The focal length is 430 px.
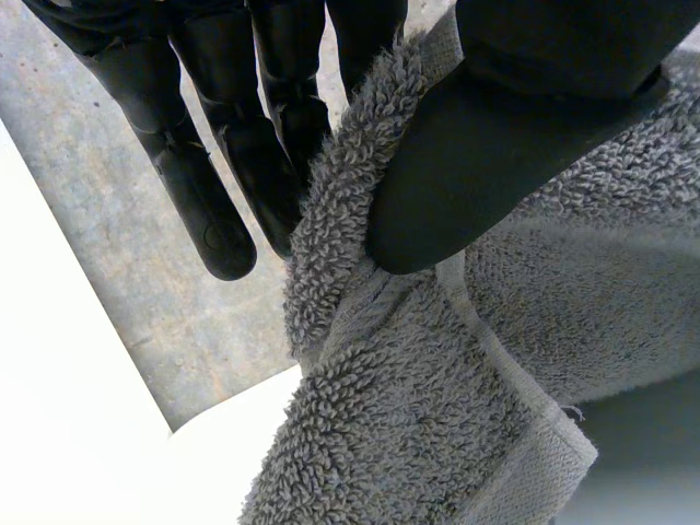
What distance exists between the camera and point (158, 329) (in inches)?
25.15

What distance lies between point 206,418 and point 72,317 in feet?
0.736

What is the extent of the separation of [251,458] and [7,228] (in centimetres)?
39.0

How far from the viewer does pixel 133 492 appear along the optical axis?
0.475m

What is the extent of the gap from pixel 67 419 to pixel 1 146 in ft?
1.265

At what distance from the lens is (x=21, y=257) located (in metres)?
0.496

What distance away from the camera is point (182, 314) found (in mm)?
641

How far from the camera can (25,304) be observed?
46.8 cm

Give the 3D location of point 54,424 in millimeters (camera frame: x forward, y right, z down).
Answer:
(423, -295, 158)

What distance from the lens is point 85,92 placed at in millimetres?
605

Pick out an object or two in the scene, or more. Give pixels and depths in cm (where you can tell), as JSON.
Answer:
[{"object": "towel", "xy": [416, 438]}, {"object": "grey wall", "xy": [120, 264], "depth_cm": 62.6}]

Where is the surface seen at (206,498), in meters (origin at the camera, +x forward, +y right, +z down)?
(0.390, -0.133, 0.212)

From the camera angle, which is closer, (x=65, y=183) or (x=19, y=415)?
(x=19, y=415)

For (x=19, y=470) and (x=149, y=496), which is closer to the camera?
(x=19, y=470)

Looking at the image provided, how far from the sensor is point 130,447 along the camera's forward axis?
1.698 feet

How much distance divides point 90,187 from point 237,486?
1.554 feet

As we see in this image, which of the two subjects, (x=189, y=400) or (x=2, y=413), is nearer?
(x=2, y=413)

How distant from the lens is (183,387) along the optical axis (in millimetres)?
649
